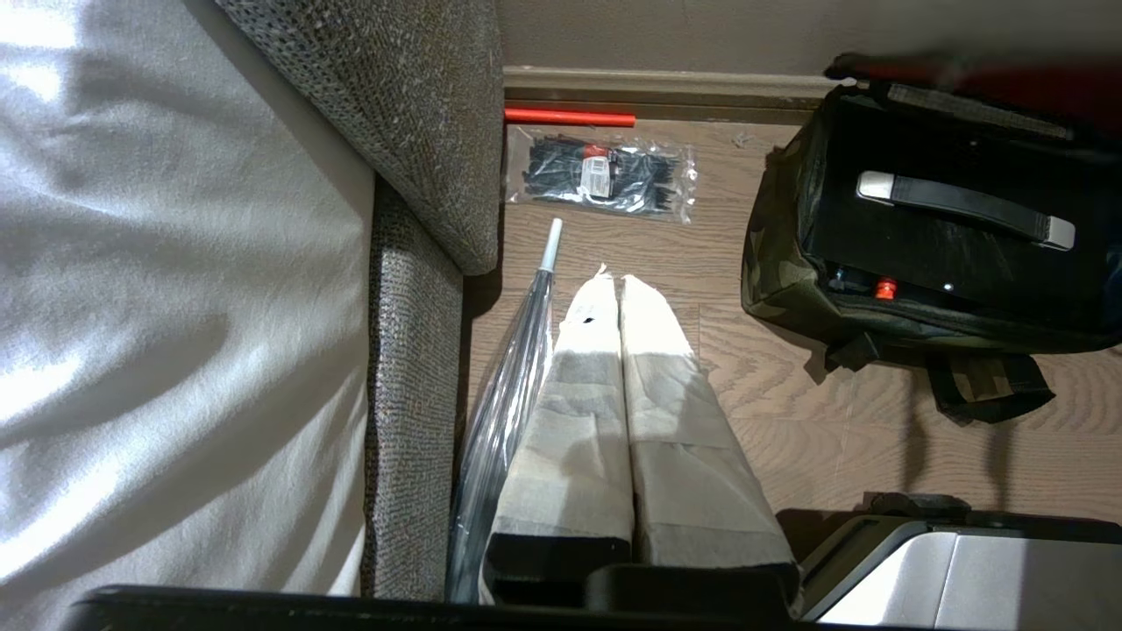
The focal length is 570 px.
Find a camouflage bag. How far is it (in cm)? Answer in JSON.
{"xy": [793, 272], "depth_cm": 53.6}
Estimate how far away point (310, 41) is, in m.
0.192
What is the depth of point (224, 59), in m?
0.183
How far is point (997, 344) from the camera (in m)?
0.512
